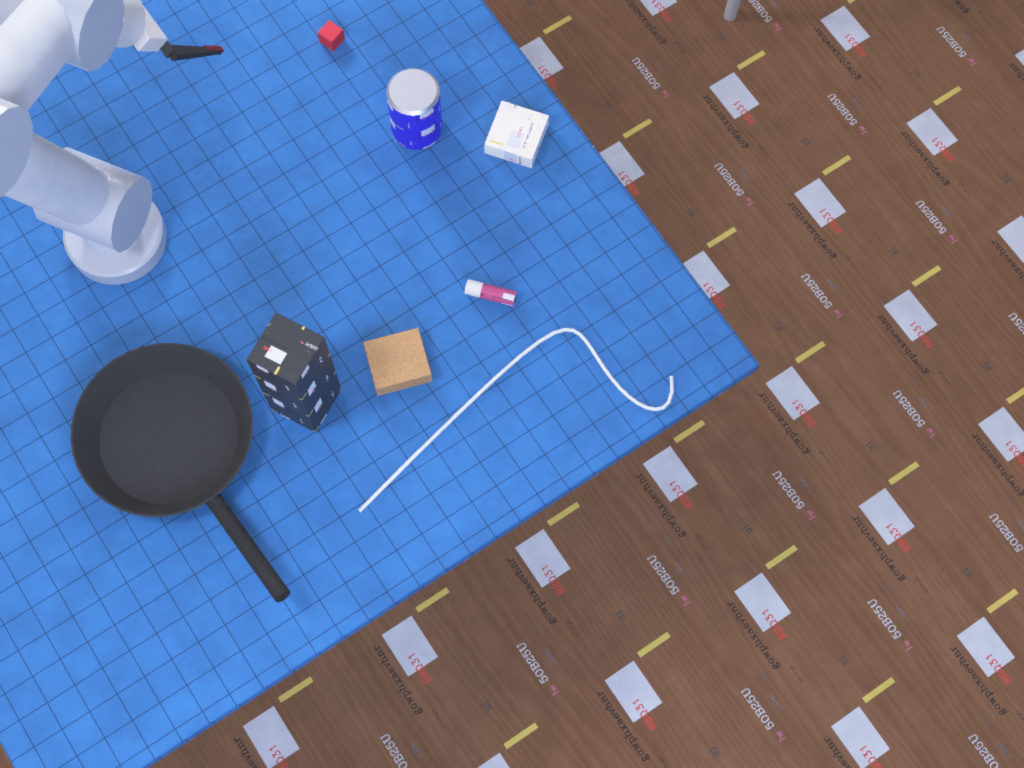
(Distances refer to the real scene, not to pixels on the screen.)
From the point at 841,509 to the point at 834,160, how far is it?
0.765 m

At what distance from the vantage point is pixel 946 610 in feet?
8.934

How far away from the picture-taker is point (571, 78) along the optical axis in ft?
10.078

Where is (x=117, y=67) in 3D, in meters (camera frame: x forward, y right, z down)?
(2.081, -0.582, -0.467)

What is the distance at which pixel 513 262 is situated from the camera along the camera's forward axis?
1.994m

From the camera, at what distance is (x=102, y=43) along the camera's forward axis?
1731 millimetres

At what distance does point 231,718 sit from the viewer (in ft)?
8.657

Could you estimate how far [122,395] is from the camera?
1920 millimetres

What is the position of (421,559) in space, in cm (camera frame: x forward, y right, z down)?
(186.0, -11.9, 23.1)

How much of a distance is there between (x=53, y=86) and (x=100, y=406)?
509 millimetres

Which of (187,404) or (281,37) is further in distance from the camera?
(281,37)

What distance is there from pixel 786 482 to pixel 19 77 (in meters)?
1.735

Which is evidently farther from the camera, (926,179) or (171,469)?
(926,179)

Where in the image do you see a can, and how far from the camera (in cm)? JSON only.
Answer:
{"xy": [414, 108], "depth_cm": 194.4}

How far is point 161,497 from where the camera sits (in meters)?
1.876

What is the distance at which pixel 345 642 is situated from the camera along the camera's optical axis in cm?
268.6

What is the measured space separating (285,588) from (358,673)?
940mm

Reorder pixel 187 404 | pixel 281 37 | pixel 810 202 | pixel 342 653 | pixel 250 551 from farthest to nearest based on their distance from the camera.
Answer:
pixel 810 202 → pixel 342 653 → pixel 281 37 → pixel 187 404 → pixel 250 551
